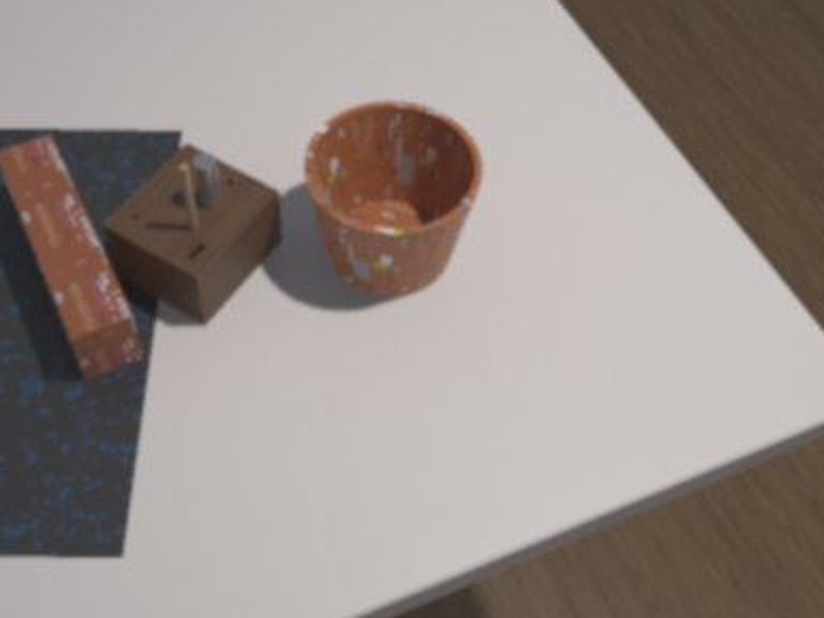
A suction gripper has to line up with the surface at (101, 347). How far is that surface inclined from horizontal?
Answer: 90°
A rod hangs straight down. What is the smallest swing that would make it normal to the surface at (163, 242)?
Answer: 1°
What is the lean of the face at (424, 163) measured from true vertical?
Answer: 9°
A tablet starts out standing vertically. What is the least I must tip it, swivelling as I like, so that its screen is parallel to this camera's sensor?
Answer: 55°
